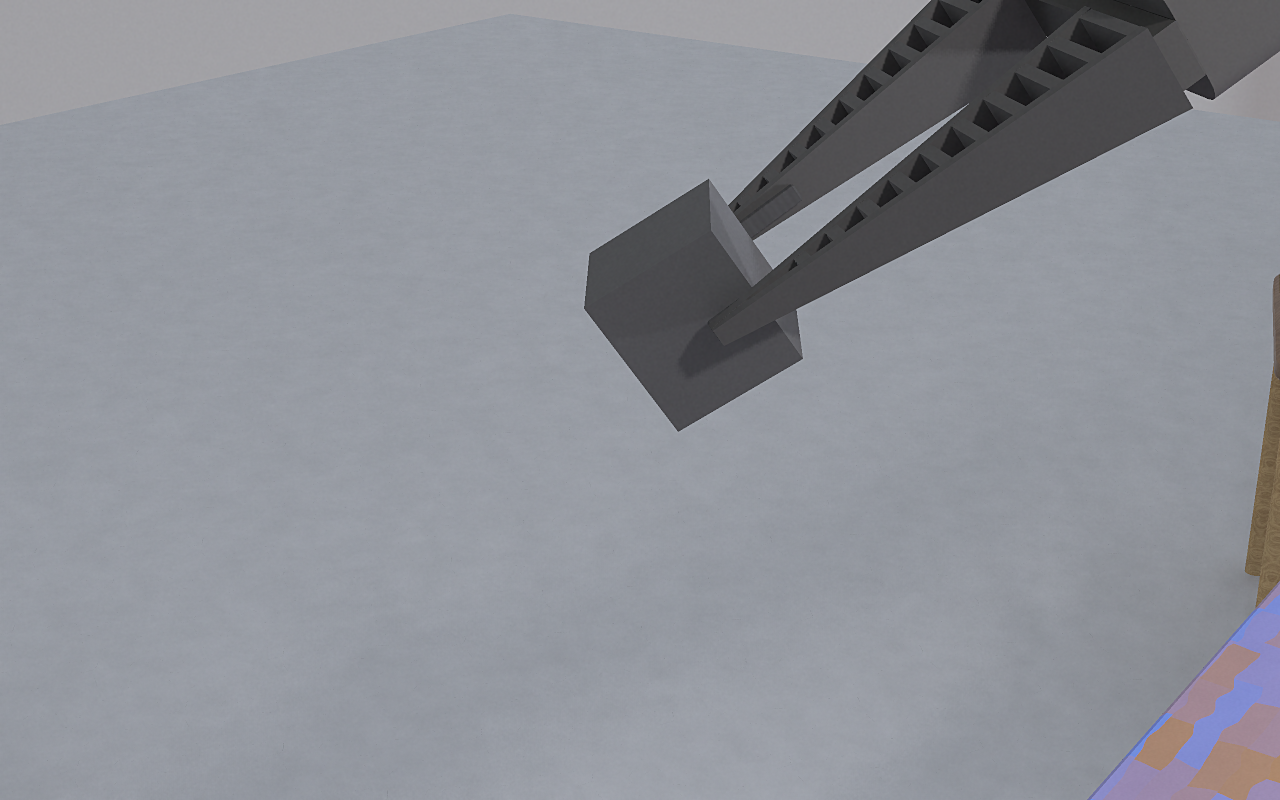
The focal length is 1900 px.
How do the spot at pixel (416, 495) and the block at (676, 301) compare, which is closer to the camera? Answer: the block at (676, 301)
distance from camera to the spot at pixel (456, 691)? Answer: 245 cm
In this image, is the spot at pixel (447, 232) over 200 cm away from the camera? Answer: yep
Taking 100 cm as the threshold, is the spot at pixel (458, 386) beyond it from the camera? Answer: yep
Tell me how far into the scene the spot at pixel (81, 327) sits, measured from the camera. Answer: 375 cm
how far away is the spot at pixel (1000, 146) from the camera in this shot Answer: 35 cm
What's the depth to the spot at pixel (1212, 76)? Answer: 35 cm
